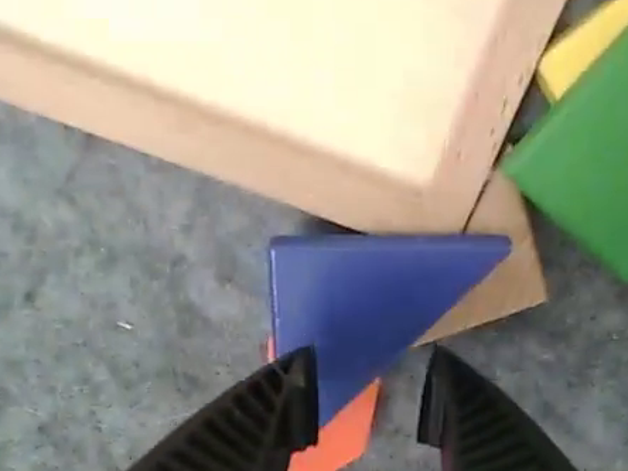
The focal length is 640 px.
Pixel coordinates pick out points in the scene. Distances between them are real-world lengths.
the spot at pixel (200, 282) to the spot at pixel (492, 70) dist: 7.5 cm.
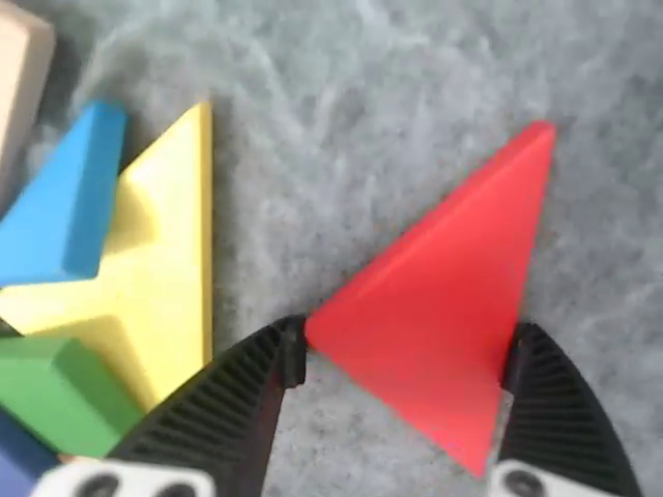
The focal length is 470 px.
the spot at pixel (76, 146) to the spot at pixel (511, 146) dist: 8.4 cm.
